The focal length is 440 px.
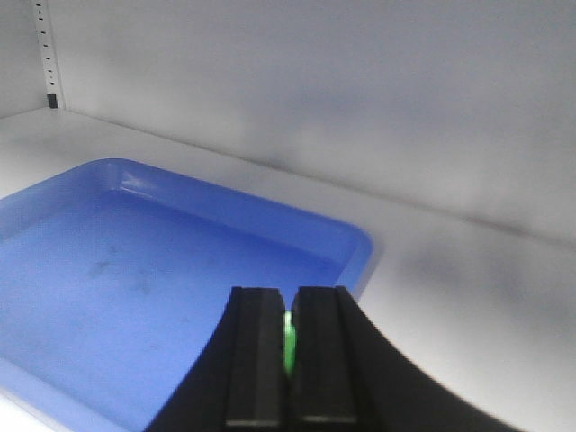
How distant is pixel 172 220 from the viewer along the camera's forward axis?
17.81 inches

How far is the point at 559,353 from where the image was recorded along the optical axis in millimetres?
330

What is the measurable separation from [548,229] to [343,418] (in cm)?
47.2

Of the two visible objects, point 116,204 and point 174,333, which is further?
point 116,204

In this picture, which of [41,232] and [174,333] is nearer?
[174,333]

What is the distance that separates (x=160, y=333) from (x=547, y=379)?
0.888 ft

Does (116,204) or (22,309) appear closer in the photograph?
(22,309)

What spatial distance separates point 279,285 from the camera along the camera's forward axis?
371mm

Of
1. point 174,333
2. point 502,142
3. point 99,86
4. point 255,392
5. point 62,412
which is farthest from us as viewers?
point 99,86

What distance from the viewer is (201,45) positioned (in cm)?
57.9

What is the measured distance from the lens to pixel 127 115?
0.688 metres

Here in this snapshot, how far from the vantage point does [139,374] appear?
28.8 centimetres

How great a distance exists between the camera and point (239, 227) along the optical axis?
44.5 centimetres

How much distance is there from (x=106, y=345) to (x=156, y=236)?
0.134m

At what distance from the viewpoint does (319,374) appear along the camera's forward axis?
8.6 centimetres

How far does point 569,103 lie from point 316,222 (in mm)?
259

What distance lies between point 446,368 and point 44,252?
34.1cm

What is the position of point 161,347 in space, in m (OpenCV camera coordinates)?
(-0.086, 0.101, 0.308)

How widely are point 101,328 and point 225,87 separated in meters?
0.362

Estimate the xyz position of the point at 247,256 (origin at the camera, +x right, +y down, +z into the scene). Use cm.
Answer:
(-3.6, 5.0, 40.6)

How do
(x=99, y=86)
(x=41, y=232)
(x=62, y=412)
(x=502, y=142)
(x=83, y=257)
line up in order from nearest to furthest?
(x=62, y=412) < (x=83, y=257) < (x=41, y=232) < (x=502, y=142) < (x=99, y=86)

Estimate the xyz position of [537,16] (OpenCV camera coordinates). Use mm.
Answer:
(226, -166, 403)

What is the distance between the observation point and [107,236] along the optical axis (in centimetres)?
42.0
